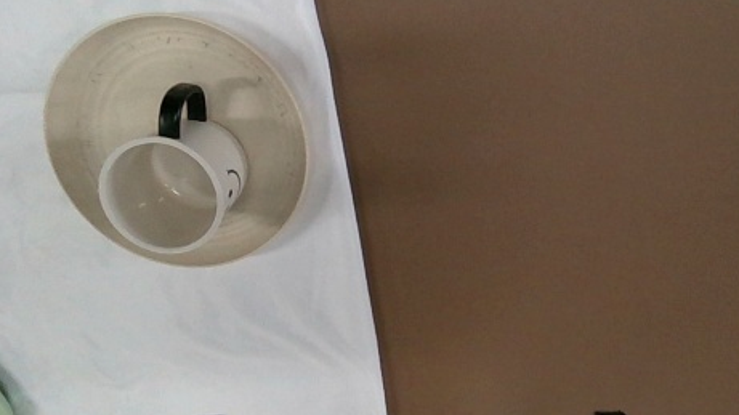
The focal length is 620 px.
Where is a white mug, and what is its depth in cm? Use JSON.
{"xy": [172, 181], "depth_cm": 54.8}
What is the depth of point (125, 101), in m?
0.536
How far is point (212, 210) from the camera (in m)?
0.557
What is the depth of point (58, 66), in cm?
50.5
